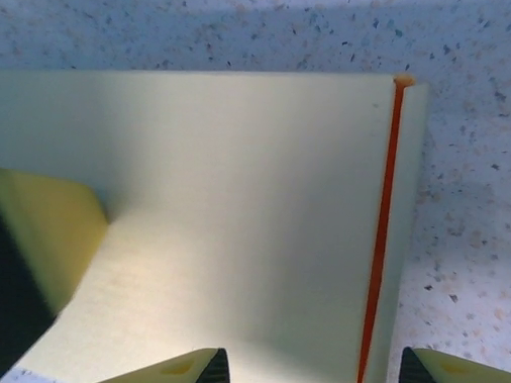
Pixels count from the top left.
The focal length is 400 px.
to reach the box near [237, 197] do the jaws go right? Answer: Nope.
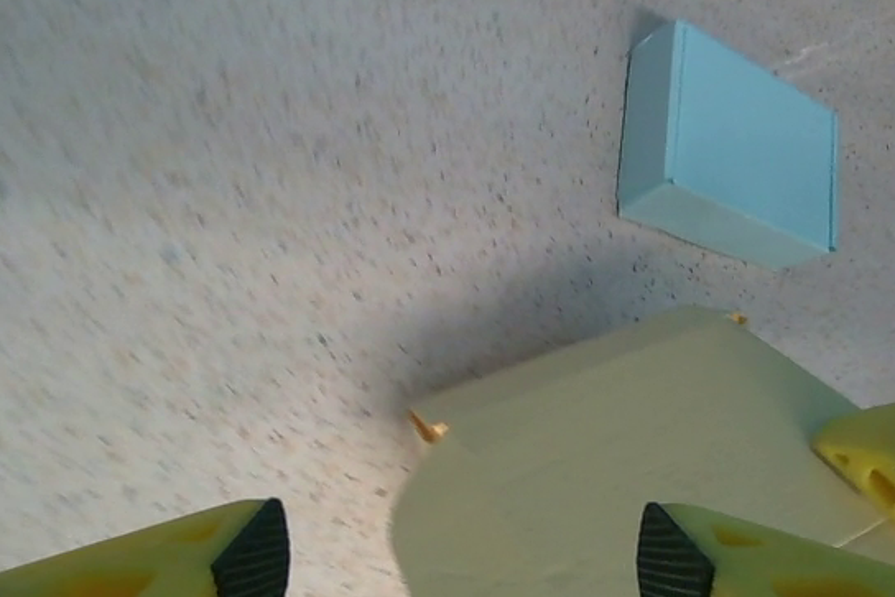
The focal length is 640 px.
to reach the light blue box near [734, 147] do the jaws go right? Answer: Yep.
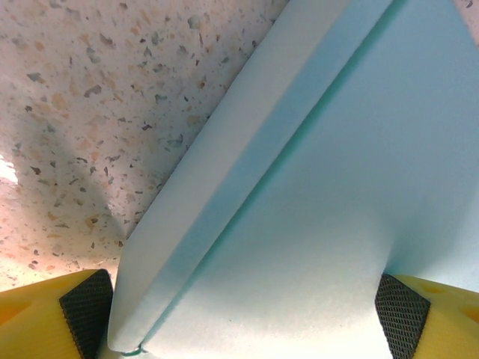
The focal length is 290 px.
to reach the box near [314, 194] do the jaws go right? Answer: Yep.
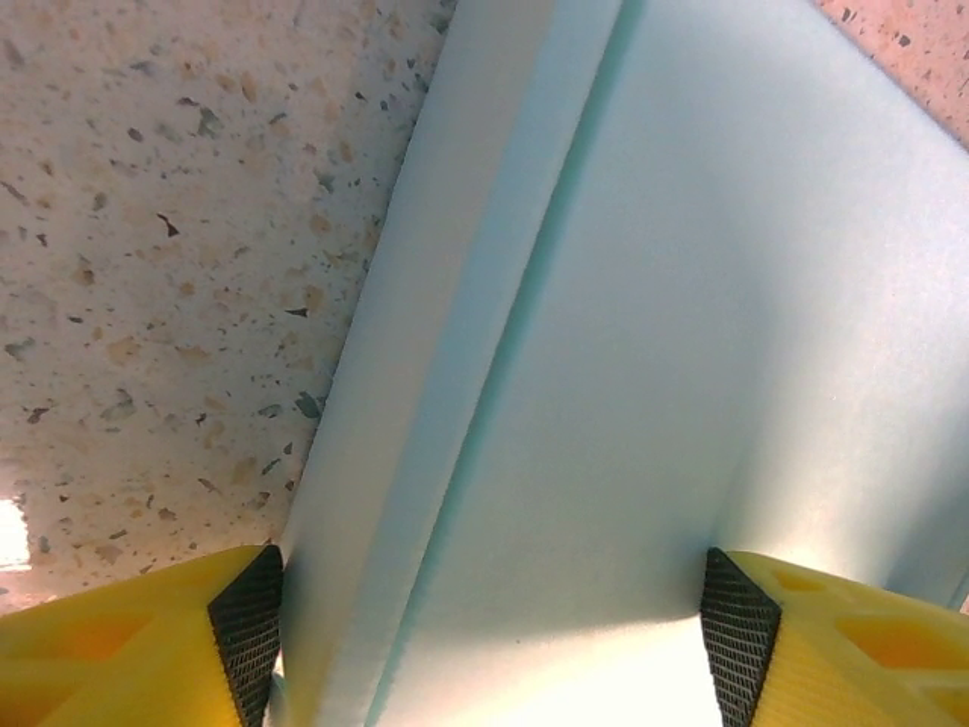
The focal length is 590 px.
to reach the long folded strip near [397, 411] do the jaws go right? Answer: Nope.
